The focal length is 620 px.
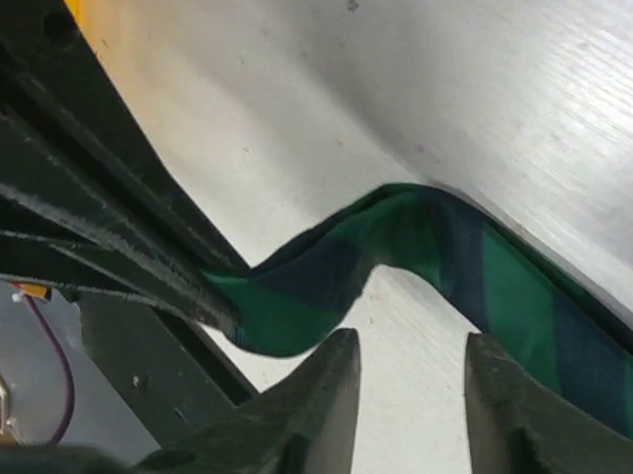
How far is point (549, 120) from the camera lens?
0.557 ft

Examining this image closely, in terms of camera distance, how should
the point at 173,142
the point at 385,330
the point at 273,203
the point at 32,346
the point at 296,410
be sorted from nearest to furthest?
the point at 296,410, the point at 385,330, the point at 273,203, the point at 173,142, the point at 32,346

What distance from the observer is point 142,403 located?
0.49 metres

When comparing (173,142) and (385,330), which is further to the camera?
(173,142)

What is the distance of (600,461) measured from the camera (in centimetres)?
6.5

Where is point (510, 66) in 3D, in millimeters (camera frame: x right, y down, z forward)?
(56, -49, 174)

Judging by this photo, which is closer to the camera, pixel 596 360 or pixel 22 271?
pixel 596 360

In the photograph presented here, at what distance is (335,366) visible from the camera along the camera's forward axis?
0.12 metres

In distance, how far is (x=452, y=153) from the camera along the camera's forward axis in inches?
7.86

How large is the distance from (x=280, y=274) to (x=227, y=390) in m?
0.23

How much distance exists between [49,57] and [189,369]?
0.29m

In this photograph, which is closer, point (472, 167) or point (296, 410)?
point (296, 410)

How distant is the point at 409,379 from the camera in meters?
0.25

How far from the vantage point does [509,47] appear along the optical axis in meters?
0.17

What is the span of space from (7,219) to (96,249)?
0.86 inches

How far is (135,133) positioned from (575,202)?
11.9 centimetres

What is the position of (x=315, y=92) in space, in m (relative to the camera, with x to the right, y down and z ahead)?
(0.000, -0.055, 0.240)

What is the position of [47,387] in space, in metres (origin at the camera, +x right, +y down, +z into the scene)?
(-0.276, 0.159, 0.694)

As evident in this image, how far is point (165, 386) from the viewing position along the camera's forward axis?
44.9 centimetres

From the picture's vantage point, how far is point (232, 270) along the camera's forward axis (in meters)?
0.17

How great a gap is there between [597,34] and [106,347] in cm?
44.8

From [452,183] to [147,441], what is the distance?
0.41m

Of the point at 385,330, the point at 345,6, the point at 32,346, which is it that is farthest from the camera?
the point at 32,346
